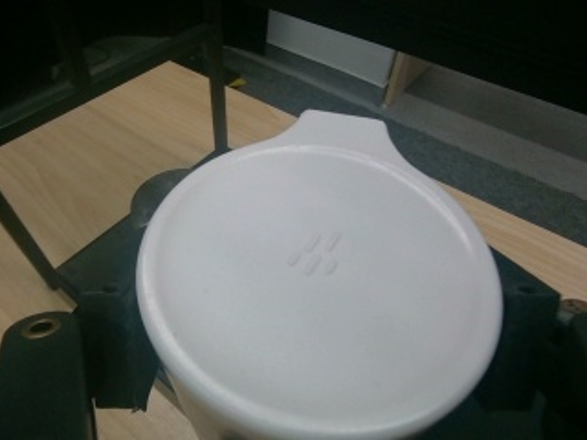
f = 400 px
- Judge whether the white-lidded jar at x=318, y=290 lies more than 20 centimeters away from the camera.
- no
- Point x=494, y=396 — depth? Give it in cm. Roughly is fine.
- about 8 centimeters
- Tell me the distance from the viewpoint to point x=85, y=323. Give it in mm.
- about 67 millimeters
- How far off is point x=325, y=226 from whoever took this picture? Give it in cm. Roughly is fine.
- about 8 centimeters
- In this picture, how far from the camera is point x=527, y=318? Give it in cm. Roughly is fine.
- about 7 centimeters
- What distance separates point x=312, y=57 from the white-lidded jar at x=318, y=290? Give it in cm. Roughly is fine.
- about 185 centimeters
